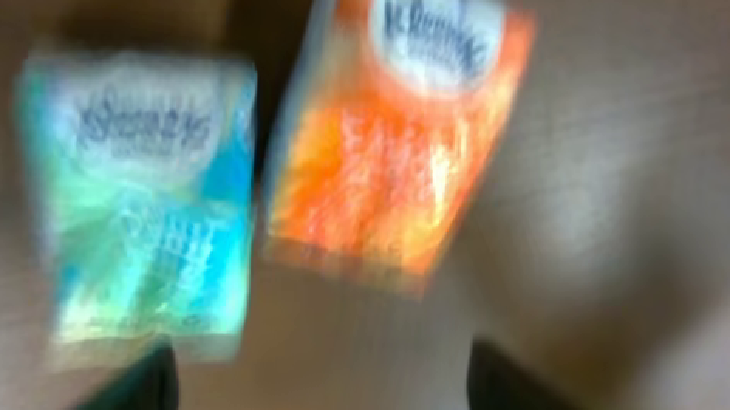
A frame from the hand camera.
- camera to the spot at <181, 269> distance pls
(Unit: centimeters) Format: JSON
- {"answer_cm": 12.6}
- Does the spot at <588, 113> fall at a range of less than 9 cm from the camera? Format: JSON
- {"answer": false}
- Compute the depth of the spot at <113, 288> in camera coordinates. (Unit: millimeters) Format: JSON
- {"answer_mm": 124}
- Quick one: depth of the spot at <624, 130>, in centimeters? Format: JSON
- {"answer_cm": 18.2}
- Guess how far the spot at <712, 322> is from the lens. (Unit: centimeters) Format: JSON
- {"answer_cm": 23.6}
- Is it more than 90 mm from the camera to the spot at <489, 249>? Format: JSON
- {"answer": true}
